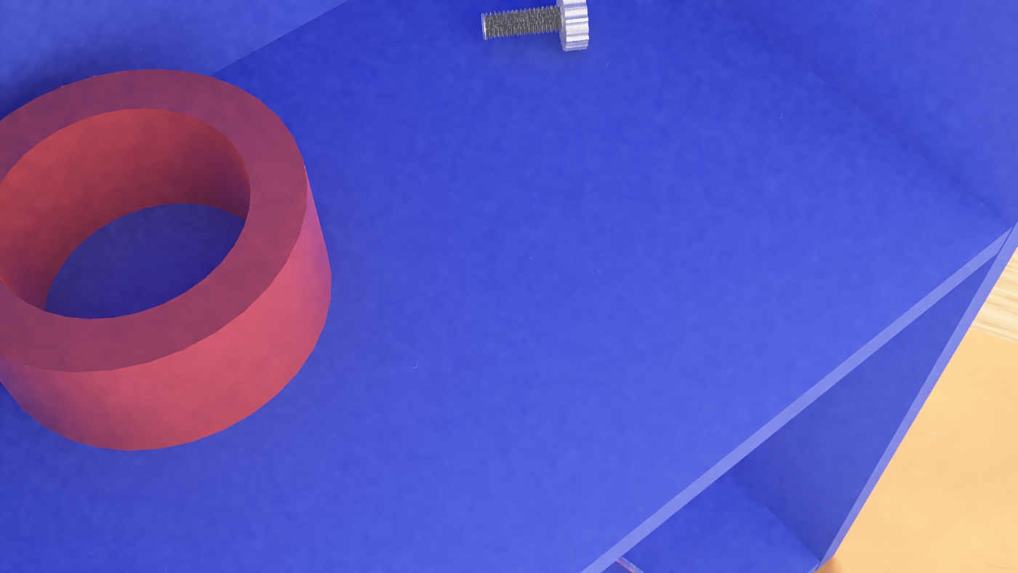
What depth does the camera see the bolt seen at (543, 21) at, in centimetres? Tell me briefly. Its depth is about 42.6 cm.
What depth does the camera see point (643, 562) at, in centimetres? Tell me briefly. Its depth is about 65.5 cm.
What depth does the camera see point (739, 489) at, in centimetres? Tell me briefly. Its depth is about 67.8 cm.
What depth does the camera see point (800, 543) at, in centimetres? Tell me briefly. Its depth is about 66.0 cm.
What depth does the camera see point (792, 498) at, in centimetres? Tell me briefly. Its depth is about 63.8 cm.
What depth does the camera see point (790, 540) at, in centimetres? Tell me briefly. Its depth is about 66.1 cm.
